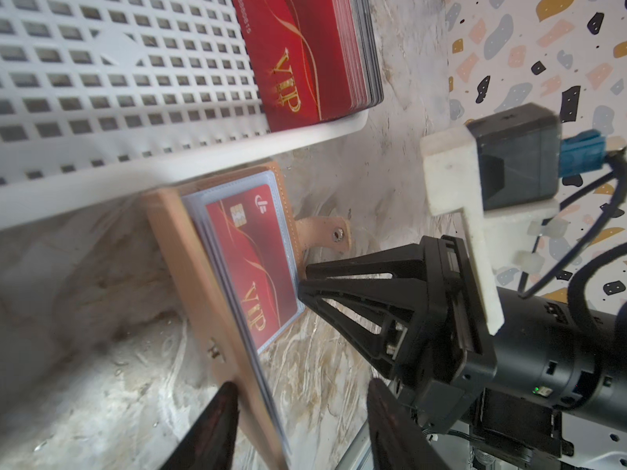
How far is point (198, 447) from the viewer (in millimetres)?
62

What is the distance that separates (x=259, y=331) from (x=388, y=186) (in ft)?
0.737

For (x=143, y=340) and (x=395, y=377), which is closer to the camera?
(x=143, y=340)

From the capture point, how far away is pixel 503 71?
515mm

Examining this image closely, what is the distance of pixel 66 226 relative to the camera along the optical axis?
0.313 feet

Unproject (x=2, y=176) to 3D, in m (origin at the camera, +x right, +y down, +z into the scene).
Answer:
(-0.103, -0.018, 0.084)

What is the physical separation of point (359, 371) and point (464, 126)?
0.731 feet

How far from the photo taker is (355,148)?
0.836 feet

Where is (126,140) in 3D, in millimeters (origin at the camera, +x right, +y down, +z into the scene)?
(-79, -37, 110)

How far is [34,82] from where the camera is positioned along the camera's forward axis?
0.088 m

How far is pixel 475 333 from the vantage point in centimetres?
12.6

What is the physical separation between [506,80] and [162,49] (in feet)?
2.004

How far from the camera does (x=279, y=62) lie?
150 millimetres

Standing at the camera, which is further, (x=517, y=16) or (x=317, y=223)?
(x=517, y=16)

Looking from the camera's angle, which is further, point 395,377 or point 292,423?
point 292,423

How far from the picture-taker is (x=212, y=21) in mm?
139

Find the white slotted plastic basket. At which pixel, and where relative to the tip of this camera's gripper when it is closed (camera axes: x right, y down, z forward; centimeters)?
[53,81], offset (-8.9, -10.5, -0.1)

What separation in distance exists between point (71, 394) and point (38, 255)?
0.051m
